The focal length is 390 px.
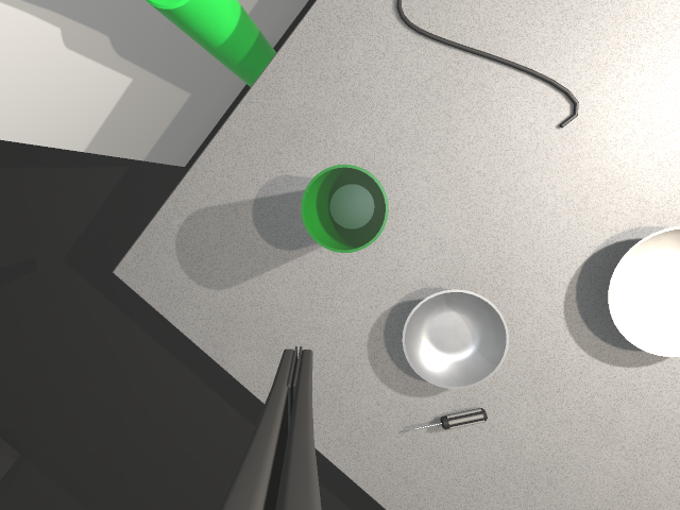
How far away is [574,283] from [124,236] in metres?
1.29

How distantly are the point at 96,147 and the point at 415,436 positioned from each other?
2.772ft

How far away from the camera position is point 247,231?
1.707ft

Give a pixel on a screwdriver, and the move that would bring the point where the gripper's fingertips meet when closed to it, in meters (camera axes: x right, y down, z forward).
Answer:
[459,420], offset (0.169, 0.182, 0.394)

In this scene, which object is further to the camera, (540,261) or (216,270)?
(216,270)

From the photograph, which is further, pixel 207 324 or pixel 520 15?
pixel 207 324

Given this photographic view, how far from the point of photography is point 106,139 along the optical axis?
84.4 centimetres

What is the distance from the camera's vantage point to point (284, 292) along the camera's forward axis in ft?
1.73

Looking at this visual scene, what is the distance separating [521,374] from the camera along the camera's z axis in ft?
1.67

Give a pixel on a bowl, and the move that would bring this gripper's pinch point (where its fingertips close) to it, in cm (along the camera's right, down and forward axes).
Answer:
[455, 339], offset (16.3, 7.6, 39.2)

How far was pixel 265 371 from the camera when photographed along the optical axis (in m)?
0.55

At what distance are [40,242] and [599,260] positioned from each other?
5.187 feet

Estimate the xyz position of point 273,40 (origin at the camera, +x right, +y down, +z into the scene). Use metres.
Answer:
(-0.191, -0.615, 1.117)

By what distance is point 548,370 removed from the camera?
50.4 cm

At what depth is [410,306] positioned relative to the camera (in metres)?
0.51

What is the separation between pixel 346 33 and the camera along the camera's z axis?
470 mm

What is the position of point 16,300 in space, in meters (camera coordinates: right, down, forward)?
(-1.136, 0.159, 1.365)

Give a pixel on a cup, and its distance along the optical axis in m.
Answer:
(344, 208), 0.498 m

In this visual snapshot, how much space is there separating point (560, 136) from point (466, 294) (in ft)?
0.71
